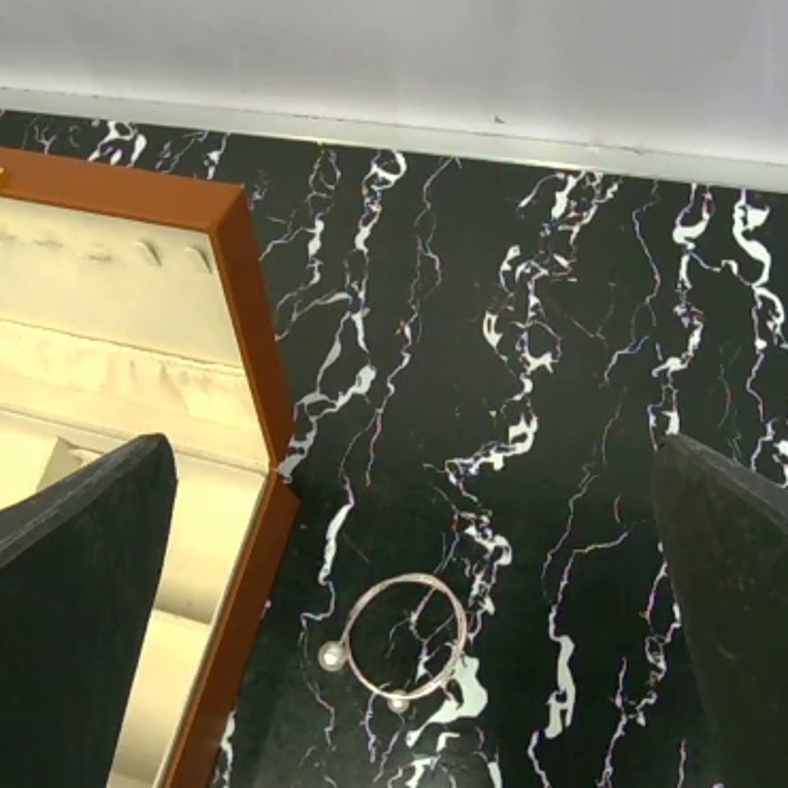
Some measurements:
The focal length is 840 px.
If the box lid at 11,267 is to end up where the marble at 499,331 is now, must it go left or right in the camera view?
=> right
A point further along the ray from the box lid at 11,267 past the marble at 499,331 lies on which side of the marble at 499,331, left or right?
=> right
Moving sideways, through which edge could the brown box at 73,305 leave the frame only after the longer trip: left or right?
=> right
